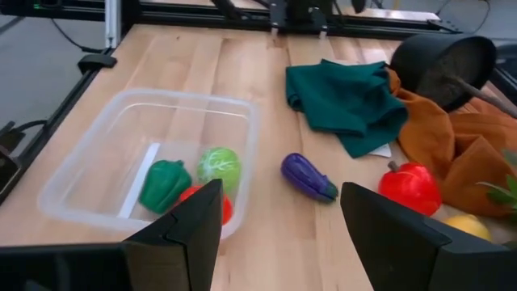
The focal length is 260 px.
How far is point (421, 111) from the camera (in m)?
0.366
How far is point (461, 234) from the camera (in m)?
0.065
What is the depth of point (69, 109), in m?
0.380
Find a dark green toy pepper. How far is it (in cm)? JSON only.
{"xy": [166, 185], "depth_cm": 26.0}
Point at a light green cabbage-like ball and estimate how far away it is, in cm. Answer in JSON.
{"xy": [218, 168], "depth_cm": 26.9}
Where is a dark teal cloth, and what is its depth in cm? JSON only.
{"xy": [347, 102], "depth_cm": 40.4}
